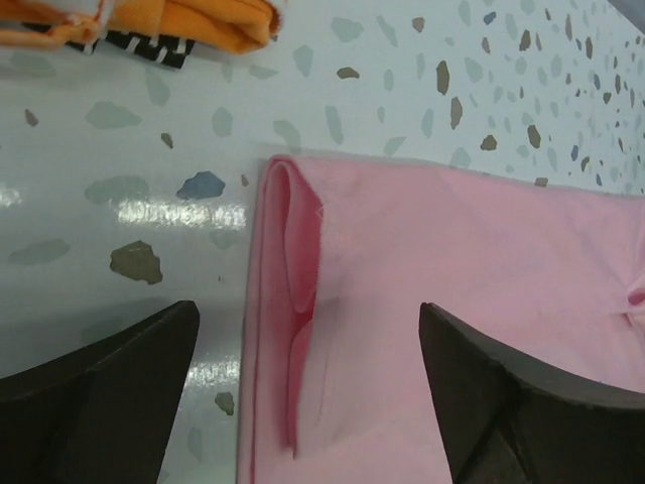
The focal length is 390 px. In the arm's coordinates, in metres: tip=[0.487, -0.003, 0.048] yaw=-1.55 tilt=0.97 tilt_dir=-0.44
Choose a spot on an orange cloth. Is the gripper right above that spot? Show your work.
Orange cloth: at (192, 21)
Going straight down, the gripper lands at: (266, 298)
Offset right in the picture: about -0.040 m
Offset up in the picture: about 0.102 m
Picture right, in the arm's axes = (cos(yaw), sin(yaw)) = (cos(-1.55), sin(-1.55)) = (0.021, -1.000)
Picture up, in the arm's axes = (-sin(yaw), cos(yaw)) = (1.000, 0.021)
Move = offset right * picture right + offset up * picture up = -0.040 * (0.021, -1.000) + 0.102 * (1.000, 0.021) = (0.101, 0.042) m
Target = tip + move = (0.487, -0.003) + (0.101, 0.042) = (0.588, 0.039) m
Distance to move = sqrt(0.101^2 + 0.042^2) = 0.109 m
Lined up (within 0.02 m)? 0.109 >= 0.02, so no
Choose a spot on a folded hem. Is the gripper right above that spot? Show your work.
Folded hem: at (293, 262)
Going straight down, the gripper lands at: (266, 298)
Offset right in the picture: about 0.013 m
Offset up in the picture: about 0.017 m
Picture right, in the arm's axes = (cos(yaw), sin(yaw)) = (cos(-1.55), sin(-1.55)) = (0.021, -1.000)
Picture up, in the arm's axes = (-sin(yaw), cos(yaw)) = (1.000, 0.021)
Move = offset right * picture right + offset up * picture up = 0.013 * (0.021, -1.000) + 0.017 * (1.000, 0.021) = (0.017, -0.013) m
Target = tip + move = (0.487, -0.003) + (0.017, -0.013) = (0.504, -0.016) m
Distance to move = sqrt(0.017^2 + (-0.013)^2) = 0.021 m
Lined up (within 0.02 m)? 0.021 >= 0.02, so no
